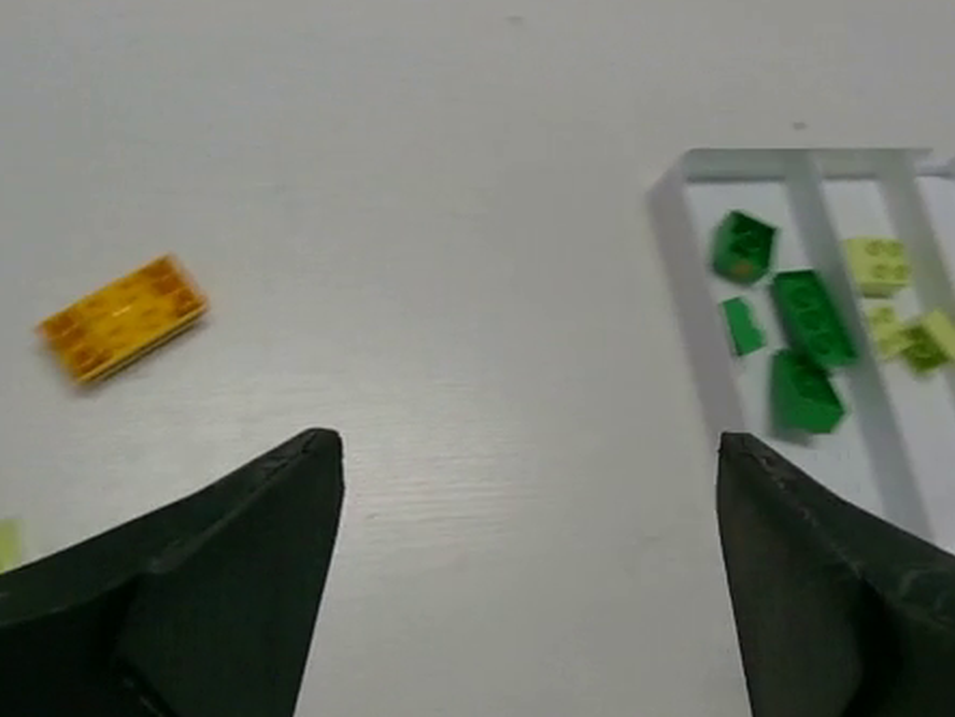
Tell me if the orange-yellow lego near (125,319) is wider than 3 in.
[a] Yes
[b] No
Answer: b
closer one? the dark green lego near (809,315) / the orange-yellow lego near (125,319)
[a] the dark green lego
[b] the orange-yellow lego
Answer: b
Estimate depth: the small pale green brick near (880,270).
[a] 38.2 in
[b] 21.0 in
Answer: b
